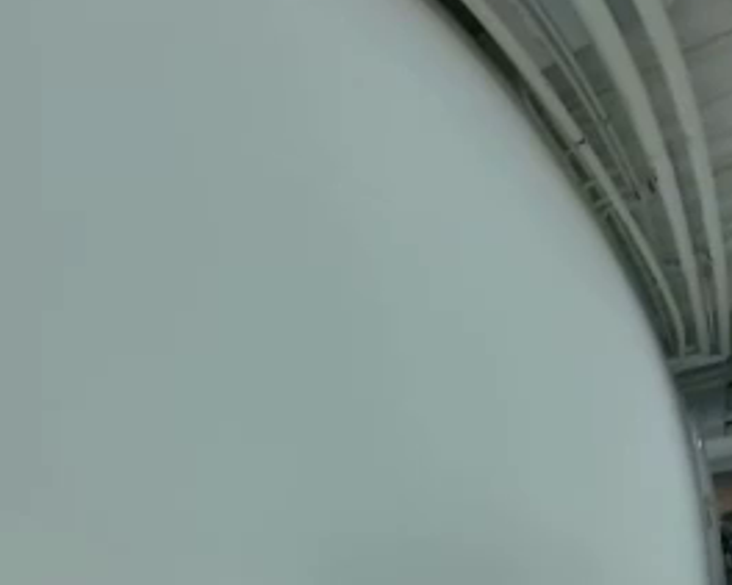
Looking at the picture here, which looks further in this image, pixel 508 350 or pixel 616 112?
pixel 616 112

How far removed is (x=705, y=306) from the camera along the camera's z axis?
2261mm

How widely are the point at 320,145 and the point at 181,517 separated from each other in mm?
245

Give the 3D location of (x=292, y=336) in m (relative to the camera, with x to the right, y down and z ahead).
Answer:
(-0.034, 0.020, 0.194)

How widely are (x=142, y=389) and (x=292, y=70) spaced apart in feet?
0.883

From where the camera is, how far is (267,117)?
261 mm

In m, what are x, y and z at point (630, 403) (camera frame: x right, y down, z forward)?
(0.615, 0.219, 0.853)

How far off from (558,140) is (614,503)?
133.3cm

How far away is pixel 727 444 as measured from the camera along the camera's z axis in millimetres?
3818

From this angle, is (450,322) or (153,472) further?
(450,322)

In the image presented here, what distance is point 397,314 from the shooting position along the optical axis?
267 mm

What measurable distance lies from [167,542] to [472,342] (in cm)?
27.1

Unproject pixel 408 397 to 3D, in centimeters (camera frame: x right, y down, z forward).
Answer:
(2.6, 6.1, 23.9)

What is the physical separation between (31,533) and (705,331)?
338.2cm

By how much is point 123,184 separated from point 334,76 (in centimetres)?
24.6

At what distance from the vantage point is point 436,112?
0.529m

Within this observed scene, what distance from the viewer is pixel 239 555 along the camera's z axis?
125 millimetres

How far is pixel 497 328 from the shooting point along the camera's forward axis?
383mm

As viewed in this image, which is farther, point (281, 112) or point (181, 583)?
point (281, 112)

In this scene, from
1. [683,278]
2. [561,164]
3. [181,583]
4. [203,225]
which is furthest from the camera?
[683,278]

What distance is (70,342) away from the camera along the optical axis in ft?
0.402

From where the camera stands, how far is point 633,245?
197.8cm

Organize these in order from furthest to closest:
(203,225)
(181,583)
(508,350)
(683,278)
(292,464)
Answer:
(683,278) > (508,350) > (203,225) > (292,464) > (181,583)
